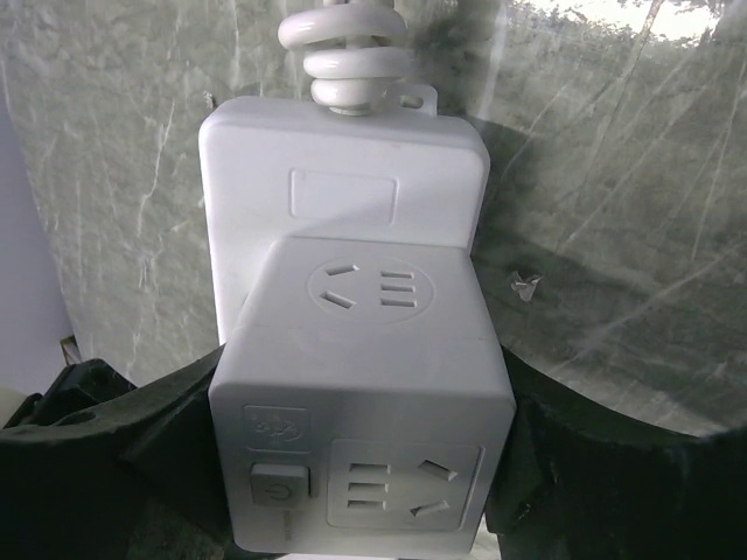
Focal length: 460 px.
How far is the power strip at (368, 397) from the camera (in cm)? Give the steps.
Physical size ≈ 5.7 cm
Edge pixels: (210, 392), (513, 403)
Apparent size = sqrt((513 - 210)^2 + (403 - 392)^2) = 303 px
Depth = focal length * physical size / apparent size = 460 * 5.7 / 303 = 8.7 cm
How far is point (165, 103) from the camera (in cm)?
25.2
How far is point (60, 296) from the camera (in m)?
0.60
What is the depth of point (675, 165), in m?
0.12
